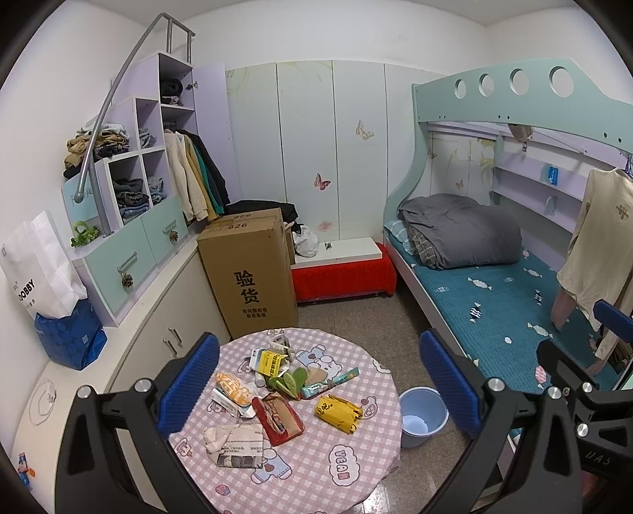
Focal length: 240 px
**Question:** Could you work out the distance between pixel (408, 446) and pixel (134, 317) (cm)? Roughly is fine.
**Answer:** 130 centimetres.

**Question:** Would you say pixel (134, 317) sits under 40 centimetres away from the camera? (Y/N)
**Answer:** N.

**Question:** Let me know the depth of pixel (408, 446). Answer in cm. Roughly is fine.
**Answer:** 85 centimetres.

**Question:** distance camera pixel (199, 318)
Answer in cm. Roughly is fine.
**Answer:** 115 centimetres.

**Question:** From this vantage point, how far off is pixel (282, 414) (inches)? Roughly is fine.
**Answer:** 17 inches.

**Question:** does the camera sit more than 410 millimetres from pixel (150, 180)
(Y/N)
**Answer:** Y.

